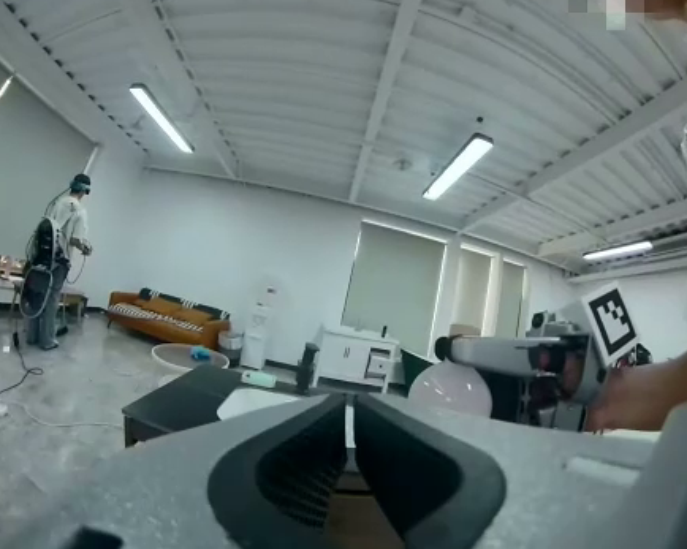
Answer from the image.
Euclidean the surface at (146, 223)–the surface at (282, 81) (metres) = 3.56
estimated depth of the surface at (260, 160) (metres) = 3.35
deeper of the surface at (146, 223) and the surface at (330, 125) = surface at (146, 223)
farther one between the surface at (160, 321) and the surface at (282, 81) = surface at (160, 321)
